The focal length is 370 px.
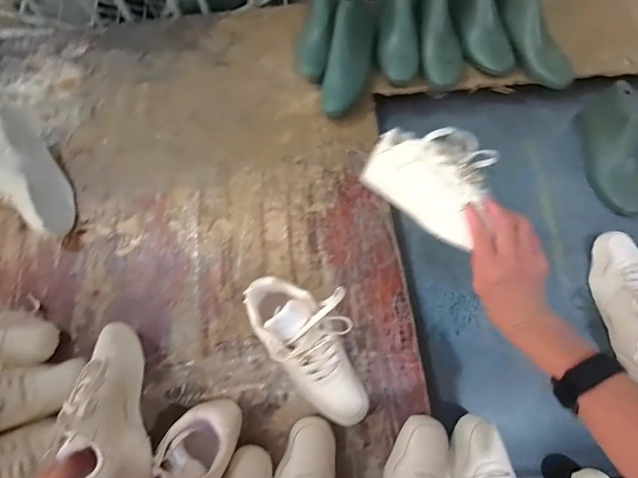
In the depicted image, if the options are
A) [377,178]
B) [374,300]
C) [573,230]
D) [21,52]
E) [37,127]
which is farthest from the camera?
[21,52]

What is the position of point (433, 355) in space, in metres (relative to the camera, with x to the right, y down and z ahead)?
(0.203, 0.208, 0.632)

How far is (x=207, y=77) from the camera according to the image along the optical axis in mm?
834

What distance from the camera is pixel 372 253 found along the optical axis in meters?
0.66

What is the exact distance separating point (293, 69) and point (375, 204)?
36.9 cm

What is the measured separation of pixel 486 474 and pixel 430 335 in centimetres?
22.2

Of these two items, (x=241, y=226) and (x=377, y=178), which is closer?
(x=377, y=178)

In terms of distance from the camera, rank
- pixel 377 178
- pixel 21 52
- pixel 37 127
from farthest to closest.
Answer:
pixel 21 52 > pixel 37 127 > pixel 377 178

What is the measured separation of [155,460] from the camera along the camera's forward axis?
0.48 m

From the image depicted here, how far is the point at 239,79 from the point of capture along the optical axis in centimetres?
82.9

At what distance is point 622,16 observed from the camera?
3.179 ft

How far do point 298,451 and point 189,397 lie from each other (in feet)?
0.66

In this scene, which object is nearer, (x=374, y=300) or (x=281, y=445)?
(x=281, y=445)

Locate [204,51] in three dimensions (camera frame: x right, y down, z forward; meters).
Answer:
(-0.252, -0.412, 0.864)

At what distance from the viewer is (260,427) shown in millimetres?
562

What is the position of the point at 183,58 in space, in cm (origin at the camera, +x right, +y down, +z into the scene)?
(-29.6, -39.5, 86.1)

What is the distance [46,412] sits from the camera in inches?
22.45

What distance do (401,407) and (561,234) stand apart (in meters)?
0.46

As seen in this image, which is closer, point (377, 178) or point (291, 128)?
point (377, 178)

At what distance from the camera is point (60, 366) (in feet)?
1.94

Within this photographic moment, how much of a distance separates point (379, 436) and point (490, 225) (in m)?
0.36

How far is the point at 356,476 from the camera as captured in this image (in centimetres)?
52.7

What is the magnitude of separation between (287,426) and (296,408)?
0.03 metres
